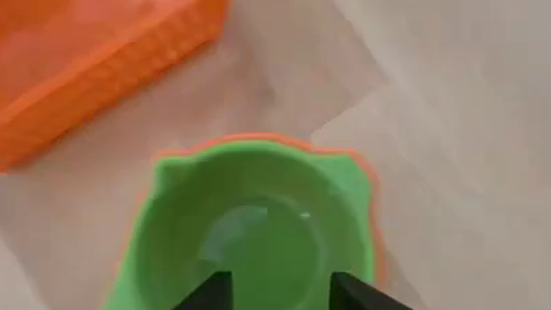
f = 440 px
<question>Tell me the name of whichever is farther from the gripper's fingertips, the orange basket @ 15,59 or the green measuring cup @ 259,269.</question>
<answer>orange basket</answer>
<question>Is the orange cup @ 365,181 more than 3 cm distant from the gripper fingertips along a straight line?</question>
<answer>yes</answer>
